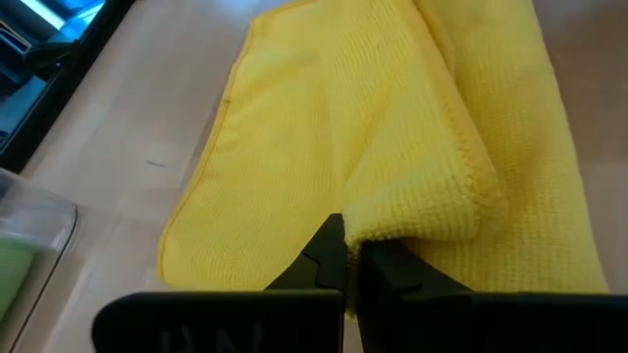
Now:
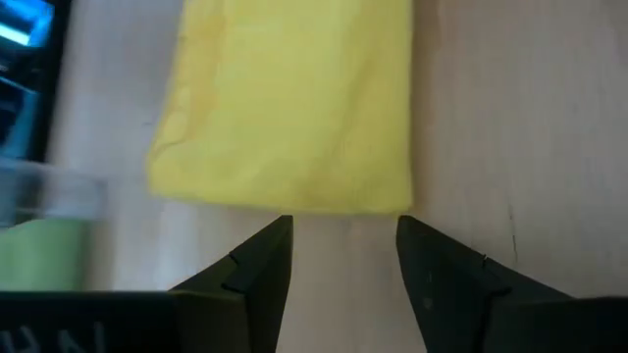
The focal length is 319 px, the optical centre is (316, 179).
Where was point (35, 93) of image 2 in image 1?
[47, 85]
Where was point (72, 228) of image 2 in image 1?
[18, 257]
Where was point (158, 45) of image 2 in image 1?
[200, 85]
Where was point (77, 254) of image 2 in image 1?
[9, 291]
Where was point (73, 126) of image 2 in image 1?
[72, 133]
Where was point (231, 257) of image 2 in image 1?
on the gripper
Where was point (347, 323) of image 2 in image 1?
out of view
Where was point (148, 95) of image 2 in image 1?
[171, 133]
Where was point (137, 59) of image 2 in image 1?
[172, 90]
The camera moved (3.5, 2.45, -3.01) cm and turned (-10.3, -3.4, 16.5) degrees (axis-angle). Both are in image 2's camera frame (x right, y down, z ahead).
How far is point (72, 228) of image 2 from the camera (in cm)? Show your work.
In image 1: (18, 257)
Lens distortion: small
With the camera's turn undone = (18, 257) rotated by (10.3, 3.4, -16.5) degrees = (87, 267)
Shift in y = 267 - 228 = 39 px
Pixels from centre = 267 - 179 = 88 px
Depth = (focal length * move down - pixels from centre * move ahead) / shift = (319 * 2.45 - 88 * (-3.01)) / 39 = (781.55 - (-264.88)) / 39 = 1046.43 / 39 = 26.8 cm
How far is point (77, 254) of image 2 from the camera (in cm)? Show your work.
In image 1: (9, 291)
Lens distortion: small
With the camera's turn undone = (9, 291) rotated by (10.3, 3.4, -16.5) degrees = (92, 296)
Shift in y = 296 - 254 = 42 px
Pixels from centre = 296 - 179 = 117 px
Depth = (focal length * move down - pixels from centre * move ahead) / shift = (319 * 2.45 - 117 * (-3.01)) / 42 = (781.55 - (-352.17)) / 42 = 1133.72 / 42 = 27.0 cm
